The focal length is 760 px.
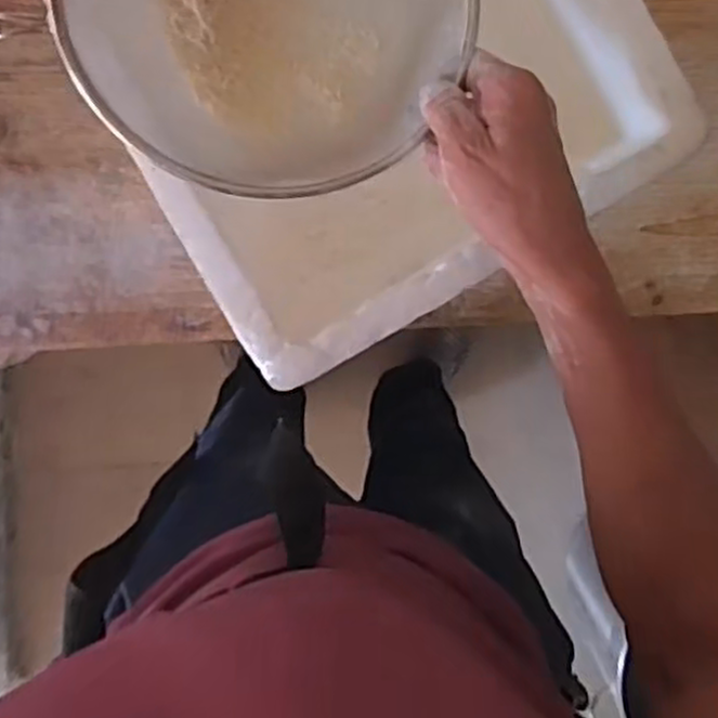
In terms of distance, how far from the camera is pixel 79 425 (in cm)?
145.6

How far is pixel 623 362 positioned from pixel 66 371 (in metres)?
1.213

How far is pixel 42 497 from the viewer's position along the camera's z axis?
4.851 feet

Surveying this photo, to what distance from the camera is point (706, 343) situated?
37.50 inches

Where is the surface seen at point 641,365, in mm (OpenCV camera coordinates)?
(149, 2, 392)

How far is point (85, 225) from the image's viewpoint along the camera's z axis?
0.739 m

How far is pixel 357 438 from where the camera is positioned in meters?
1.134

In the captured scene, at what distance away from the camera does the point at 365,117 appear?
444mm

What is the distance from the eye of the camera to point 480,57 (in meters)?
0.391

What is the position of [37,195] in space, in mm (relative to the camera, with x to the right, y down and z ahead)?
(-285, -158, 738)

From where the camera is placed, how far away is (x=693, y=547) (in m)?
0.406

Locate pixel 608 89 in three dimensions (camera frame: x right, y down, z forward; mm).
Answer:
(184, -197, 514)

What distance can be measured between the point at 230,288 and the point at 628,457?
0.251 meters

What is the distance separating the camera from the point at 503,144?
36.1cm

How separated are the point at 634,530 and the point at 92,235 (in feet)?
1.778
